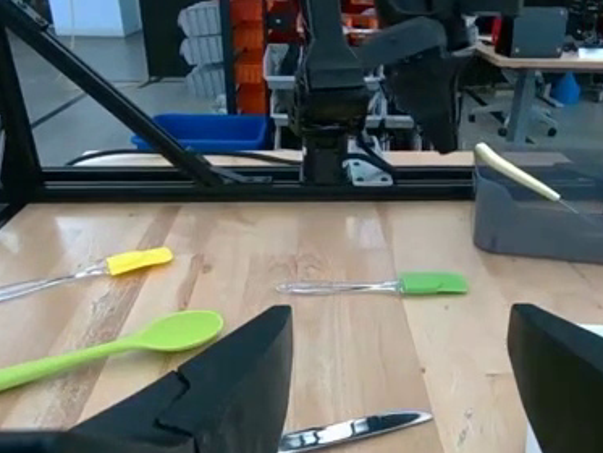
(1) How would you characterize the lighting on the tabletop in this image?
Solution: The tabletop is brightly and fairly evenly lit, with some soft reflections on its surface.
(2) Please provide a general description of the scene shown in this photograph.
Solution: Several kitchen utensils lie on a light wooden tabletop, with the dark fingers of a gripper visible in the foreground and a grey container at the right. Behind the table's black metal frame stand dark robotic equipment, colored storage bins and a desk in a workshop-like room.
(3) Give me the range from the camera to the point at (503, 97). Give it in cm.
Solution: It's about 385.2 cm away.
(4) Which is closer to where the photo was taken from, the green spoon at pixel (68, 361) or the point at (573, 256)?
Solution: Closer: the green spoon at pixel (68, 361)
